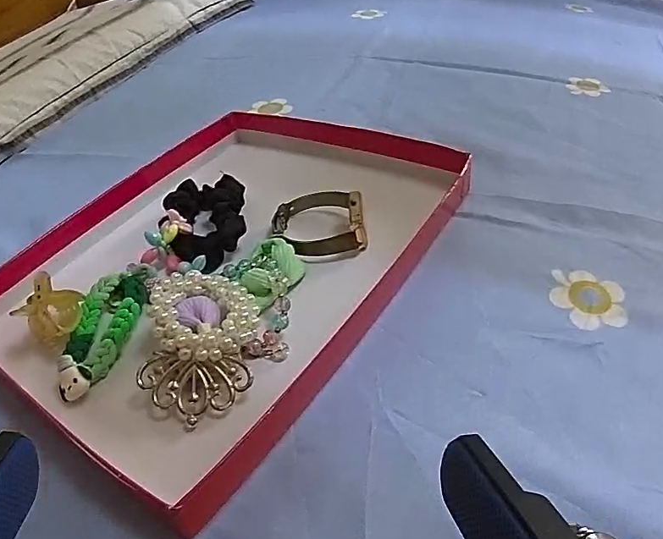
Can you tell if the striped pillow at (x=22, y=100) is more than 300 mm away from the camera?
A: No B: Yes
Answer: B
How much further from the lens than the gold brooch at (x=194, y=382) is the spot at pixel (x=370, y=21)?
A: 433 mm B: 248 mm
Answer: A
Next: the watch at (x=323, y=222) or the spot at pixel (x=616, y=4), which is closer to the camera?
A: the watch at (x=323, y=222) B: the spot at pixel (x=616, y=4)
Answer: A
Checking: how far is the black scrunchie at (x=212, y=210) from the spot at pixel (x=301, y=85)?
A: 148 mm B: 602 mm C: 236 mm D: 377 mm
Answer: C
How far is the gold brooch at (x=194, y=382) away from the shallow red tray at (x=54, y=251)?
A: 246 mm B: 162 mm C: 566 mm D: 373 mm
Answer: B
quick check: the spot at pixel (x=118, y=197) or the spot at pixel (x=107, y=73) closer to cam?
A: the spot at pixel (x=118, y=197) B: the spot at pixel (x=107, y=73)
Answer: A
Tell me how far into the scene the black scrunchie at (x=212, y=210) sits, measured from the camera.
A: 72 mm B: 335 mm C: 721 mm D: 156 mm
Answer: B
